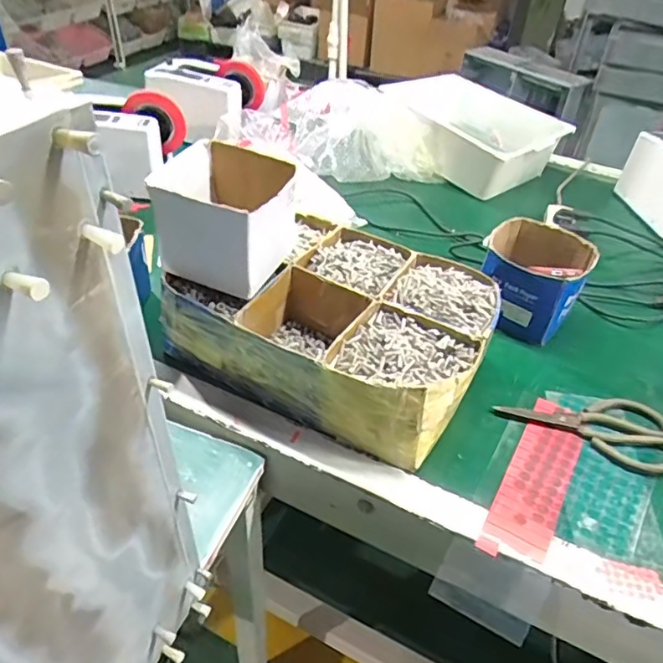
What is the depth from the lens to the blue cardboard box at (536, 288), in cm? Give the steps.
Edge pixels: (562, 228), (503, 332)
True size parallel to the image plane ≈ 18.3 cm
Apparent size = √((562 − 503)² + (332 − 228)²) = 120 px
Focal length ≈ 560 px
Distance from the camera = focal length × true size / apparent size = 560 × 18.3 / 120 = 85.4 cm
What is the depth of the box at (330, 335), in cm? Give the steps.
Edge pixels: (163, 271), (456, 412)
True size parallel to the image plane ≈ 42.8 cm
Apparent size = √((456 − 163)² + (412 − 271)²) = 325 px
Distance from the camera = focal length × true size / apparent size = 560 × 42.8 / 325 = 73.7 cm
